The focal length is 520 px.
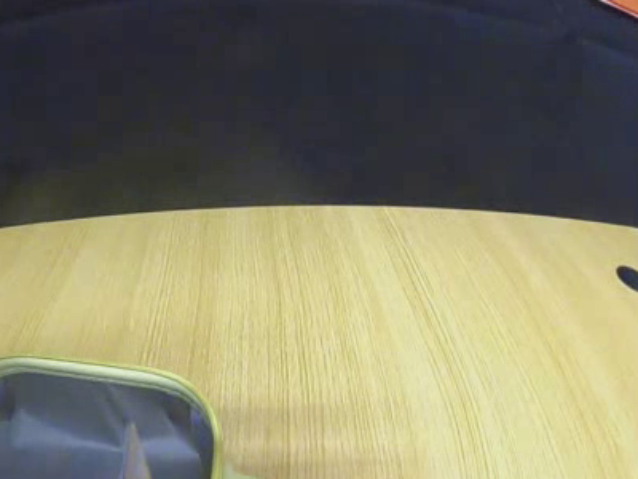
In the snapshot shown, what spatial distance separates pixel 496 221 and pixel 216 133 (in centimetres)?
39.1

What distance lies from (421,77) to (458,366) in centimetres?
33.7

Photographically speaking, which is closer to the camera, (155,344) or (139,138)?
(155,344)

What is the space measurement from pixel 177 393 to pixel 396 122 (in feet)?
1.392

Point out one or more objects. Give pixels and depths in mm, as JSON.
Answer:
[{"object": "suitcase", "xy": [203, 428], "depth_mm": 289}]

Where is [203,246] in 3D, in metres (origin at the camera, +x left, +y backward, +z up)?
(0.133, -0.589, -0.009)

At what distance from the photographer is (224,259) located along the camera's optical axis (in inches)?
22.30

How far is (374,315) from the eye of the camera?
0.493 m

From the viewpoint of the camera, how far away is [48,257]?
56.7 cm

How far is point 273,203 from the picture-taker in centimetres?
64.8

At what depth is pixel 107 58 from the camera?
480 millimetres

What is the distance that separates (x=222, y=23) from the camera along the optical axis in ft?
1.563

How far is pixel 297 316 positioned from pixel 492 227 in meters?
0.345

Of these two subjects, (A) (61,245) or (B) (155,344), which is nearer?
(B) (155,344)

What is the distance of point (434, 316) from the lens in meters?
0.498

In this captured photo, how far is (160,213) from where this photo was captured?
2.180ft

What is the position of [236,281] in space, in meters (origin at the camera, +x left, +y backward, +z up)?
(0.085, -0.529, -0.050)

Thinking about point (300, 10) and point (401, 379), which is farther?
point (300, 10)
